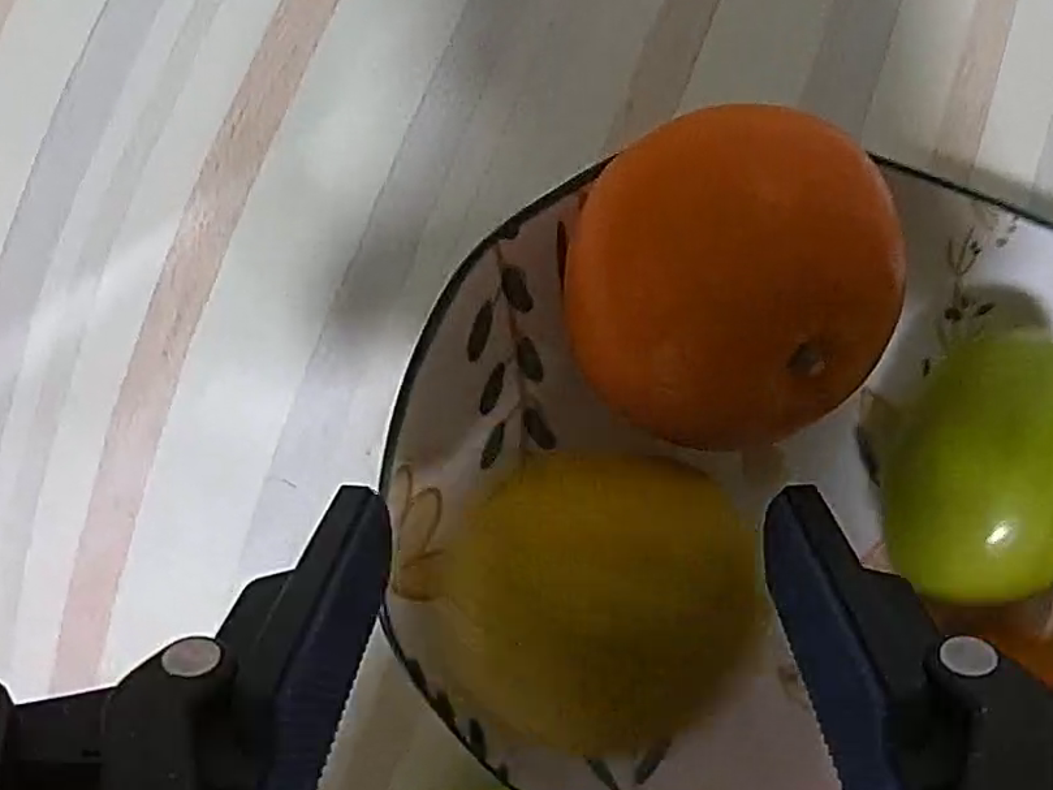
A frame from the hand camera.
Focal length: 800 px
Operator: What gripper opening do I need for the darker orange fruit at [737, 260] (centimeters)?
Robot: 5.6 cm
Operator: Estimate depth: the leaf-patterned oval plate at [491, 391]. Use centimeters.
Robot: 15.7 cm
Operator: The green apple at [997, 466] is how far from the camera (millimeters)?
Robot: 135 mm
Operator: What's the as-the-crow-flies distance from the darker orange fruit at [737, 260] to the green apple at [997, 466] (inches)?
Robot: 2.8 in
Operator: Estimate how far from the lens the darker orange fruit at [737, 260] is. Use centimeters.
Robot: 11.6 cm
